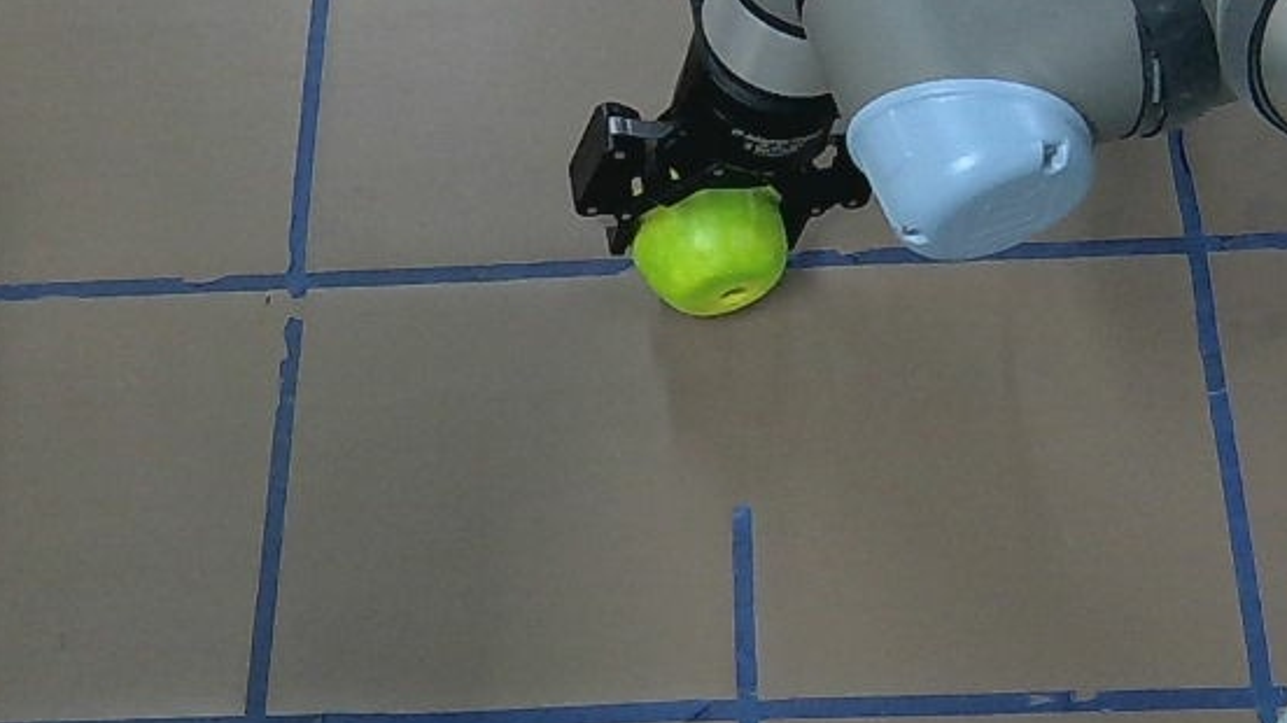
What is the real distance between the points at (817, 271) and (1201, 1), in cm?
34.7
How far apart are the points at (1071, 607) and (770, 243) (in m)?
0.23
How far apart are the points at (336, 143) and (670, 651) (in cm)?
35.3
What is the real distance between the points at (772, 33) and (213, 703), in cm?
43.1
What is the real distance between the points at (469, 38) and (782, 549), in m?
0.36
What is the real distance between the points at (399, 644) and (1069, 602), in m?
0.33
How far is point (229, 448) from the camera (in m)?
0.86
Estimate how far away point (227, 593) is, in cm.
82.6
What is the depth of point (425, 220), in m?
0.91
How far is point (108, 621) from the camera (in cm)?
82.4
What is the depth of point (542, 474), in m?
0.84
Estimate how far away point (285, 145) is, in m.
0.93
